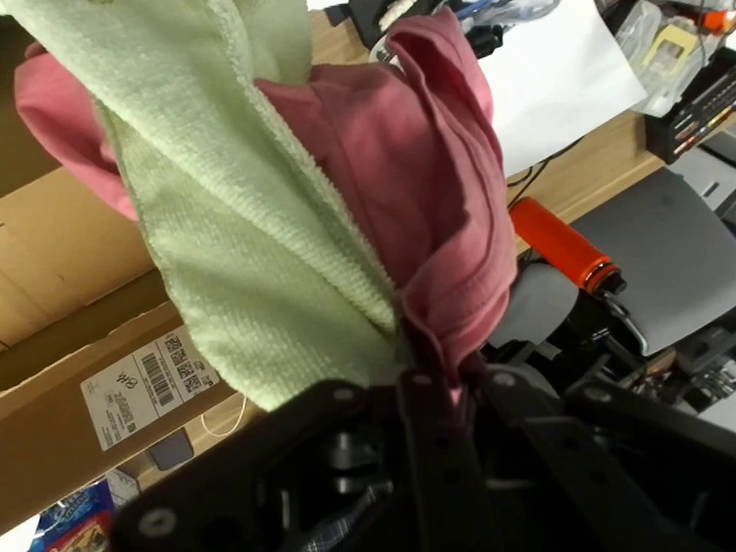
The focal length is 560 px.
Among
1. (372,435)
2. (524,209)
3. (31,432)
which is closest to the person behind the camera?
(372,435)

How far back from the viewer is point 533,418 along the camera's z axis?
110mm

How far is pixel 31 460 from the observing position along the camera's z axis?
619 mm

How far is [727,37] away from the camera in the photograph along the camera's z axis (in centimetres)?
120.6

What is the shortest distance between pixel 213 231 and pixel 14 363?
2.298 ft

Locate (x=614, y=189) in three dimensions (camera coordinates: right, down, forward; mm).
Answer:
(600, -211, 1423)

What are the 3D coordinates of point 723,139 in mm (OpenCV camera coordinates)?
(1664, -644, 2775)

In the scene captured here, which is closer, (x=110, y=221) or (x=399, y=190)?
(x=399, y=190)

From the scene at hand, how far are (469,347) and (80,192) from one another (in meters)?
0.63

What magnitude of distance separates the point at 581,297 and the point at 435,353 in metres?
2.71

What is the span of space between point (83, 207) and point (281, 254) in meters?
0.60

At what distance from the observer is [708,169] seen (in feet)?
9.57

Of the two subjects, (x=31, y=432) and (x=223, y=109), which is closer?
(x=223, y=109)

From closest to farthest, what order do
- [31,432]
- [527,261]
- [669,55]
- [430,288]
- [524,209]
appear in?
[430,288] → [31,432] → [669,55] → [524,209] → [527,261]

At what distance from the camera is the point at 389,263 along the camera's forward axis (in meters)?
0.16

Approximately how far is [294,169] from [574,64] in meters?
0.84

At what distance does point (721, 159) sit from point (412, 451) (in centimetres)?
335.4

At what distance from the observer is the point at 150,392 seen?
0.65 meters

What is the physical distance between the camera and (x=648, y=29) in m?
0.90

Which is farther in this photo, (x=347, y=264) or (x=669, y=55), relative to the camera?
(x=669, y=55)

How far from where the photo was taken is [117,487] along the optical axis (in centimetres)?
100.6

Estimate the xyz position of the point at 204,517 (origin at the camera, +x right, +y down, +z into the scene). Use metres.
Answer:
(-0.025, 0.037, 0.085)

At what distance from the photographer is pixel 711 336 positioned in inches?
122.30
